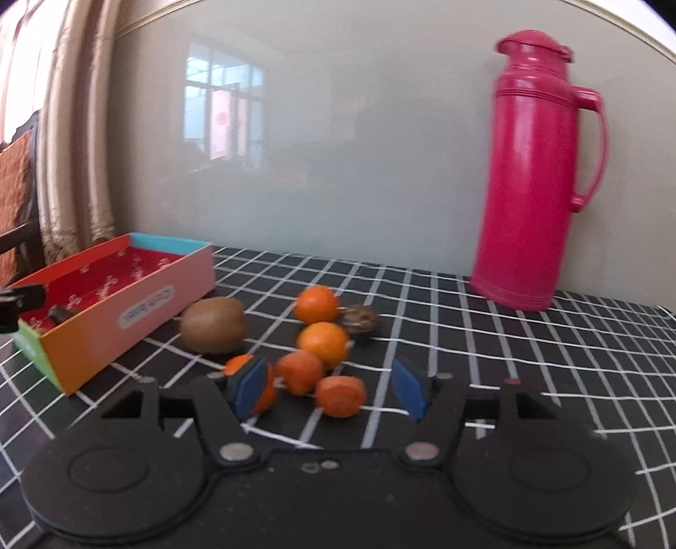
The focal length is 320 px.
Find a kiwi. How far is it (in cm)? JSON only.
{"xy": [213, 324], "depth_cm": 24.4}
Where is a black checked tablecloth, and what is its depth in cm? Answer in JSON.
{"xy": [527, 358], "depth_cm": 26.9}
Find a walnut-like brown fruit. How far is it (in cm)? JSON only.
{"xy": [358, 320], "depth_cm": 29.4}
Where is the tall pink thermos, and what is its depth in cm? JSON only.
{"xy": [536, 177], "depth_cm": 31.2}
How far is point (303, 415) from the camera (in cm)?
20.9
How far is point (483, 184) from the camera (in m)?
0.433
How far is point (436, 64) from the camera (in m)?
0.381
